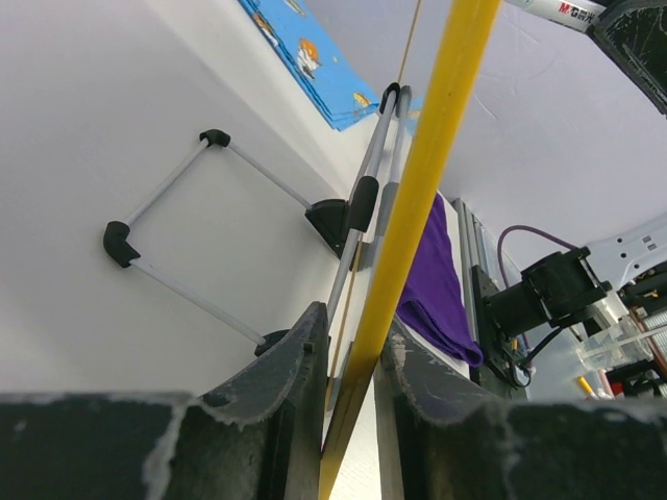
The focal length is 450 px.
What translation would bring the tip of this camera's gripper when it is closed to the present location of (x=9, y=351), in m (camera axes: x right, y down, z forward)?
(-0.131, 0.020, 0.030)

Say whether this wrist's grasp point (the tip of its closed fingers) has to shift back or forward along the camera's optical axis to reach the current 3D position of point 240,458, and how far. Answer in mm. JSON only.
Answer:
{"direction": "back", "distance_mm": 101}

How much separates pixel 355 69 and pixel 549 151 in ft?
1.20

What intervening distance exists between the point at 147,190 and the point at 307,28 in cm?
45.0

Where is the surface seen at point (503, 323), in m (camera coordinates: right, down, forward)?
(0.223, 0.096, 0.578)

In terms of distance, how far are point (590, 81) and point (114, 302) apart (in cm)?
76.1

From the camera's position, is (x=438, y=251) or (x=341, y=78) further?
(x=341, y=78)

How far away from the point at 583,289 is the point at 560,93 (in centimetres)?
37.1

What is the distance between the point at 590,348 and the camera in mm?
935

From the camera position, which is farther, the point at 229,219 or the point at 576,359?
the point at 576,359

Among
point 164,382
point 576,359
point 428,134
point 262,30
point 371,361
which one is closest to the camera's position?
point 428,134

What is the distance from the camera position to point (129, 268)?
0.24m

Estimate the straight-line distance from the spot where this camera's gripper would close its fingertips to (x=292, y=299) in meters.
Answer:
0.18

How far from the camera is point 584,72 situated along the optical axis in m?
0.69

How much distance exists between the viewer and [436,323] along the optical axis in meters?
0.44

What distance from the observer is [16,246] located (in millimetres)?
201

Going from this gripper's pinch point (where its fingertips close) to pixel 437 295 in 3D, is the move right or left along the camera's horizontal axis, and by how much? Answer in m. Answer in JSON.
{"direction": "right", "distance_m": 0.108}

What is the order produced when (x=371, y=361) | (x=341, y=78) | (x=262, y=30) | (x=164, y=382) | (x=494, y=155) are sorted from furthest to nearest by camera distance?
1. (x=494, y=155)
2. (x=341, y=78)
3. (x=262, y=30)
4. (x=164, y=382)
5. (x=371, y=361)

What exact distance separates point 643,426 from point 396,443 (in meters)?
0.04

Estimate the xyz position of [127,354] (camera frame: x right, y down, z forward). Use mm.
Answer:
(-95, 49, 213)

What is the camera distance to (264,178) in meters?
0.38

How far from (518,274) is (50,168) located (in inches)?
33.38

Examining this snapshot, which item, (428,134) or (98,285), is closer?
(428,134)

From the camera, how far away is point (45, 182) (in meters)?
0.23

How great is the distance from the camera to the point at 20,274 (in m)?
0.20

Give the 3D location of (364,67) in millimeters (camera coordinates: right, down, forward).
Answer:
(52, -304, 747)

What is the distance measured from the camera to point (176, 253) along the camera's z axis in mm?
266
